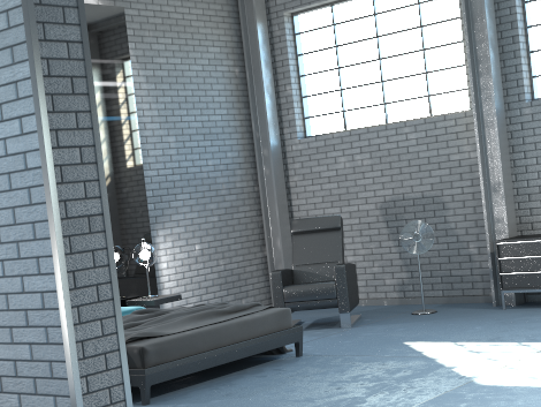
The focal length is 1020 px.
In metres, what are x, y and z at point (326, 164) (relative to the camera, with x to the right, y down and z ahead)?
(0.64, -0.45, 12.03)

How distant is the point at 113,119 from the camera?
1036cm

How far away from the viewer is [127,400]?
424cm

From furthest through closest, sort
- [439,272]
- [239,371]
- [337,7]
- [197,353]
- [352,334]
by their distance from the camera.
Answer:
[337,7] > [439,272] > [352,334] > [239,371] > [197,353]

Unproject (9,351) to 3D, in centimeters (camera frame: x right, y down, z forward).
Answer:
(-112, 63, 427)

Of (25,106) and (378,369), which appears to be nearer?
(25,106)

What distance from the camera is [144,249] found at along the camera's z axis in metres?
10.1

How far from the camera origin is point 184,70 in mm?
11513

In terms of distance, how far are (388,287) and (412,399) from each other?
5.20m

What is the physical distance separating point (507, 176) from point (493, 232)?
0.58 metres

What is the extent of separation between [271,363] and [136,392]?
4.13 feet

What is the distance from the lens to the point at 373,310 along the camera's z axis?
37.0 feet

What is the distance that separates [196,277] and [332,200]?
1.88 meters

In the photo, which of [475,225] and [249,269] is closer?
[475,225]

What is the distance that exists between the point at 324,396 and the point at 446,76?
536 centimetres

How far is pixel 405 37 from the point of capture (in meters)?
11.5

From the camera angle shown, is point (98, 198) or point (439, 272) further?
point (439, 272)

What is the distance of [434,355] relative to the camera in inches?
315

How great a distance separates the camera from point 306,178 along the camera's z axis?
40.1 ft

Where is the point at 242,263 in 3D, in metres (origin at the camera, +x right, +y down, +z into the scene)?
(-0.34, 0.71, 12.02)

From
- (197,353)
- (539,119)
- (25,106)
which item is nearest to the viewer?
(25,106)

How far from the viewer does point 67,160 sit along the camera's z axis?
4109 millimetres

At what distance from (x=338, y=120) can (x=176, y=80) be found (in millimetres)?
2013
